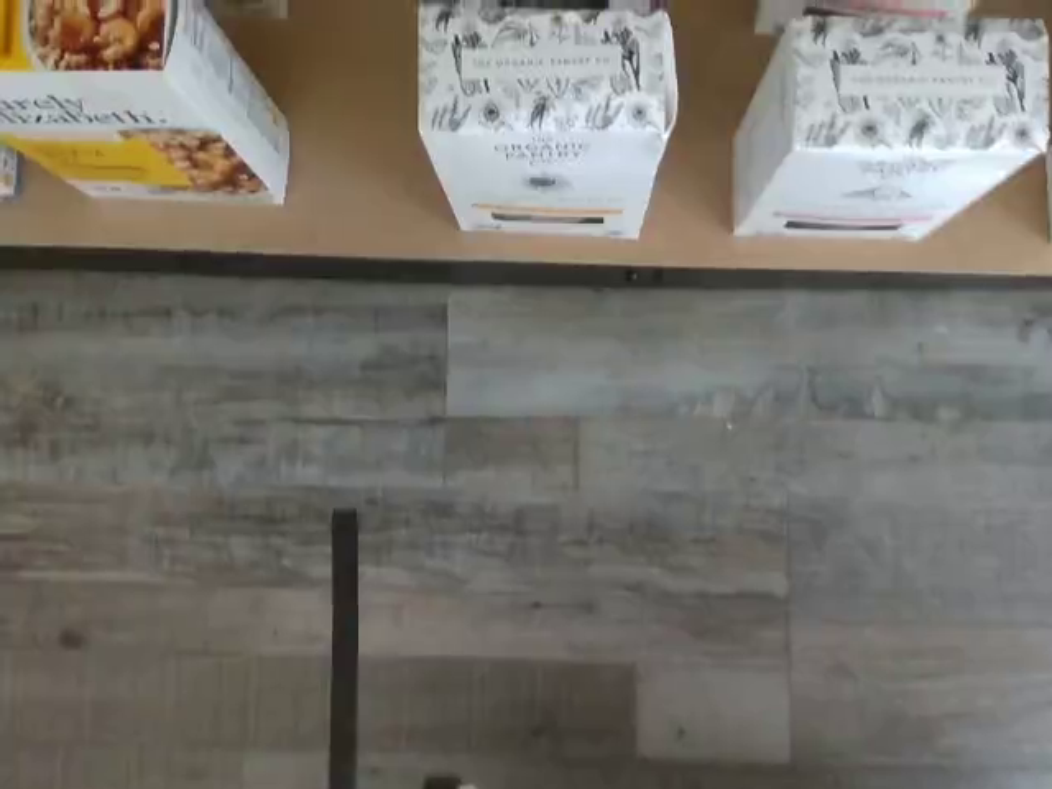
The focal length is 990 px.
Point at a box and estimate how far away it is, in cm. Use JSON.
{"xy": [549, 106], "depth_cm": 47.5}
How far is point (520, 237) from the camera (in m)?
0.66
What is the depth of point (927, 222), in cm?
59.9
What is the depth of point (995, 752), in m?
0.68
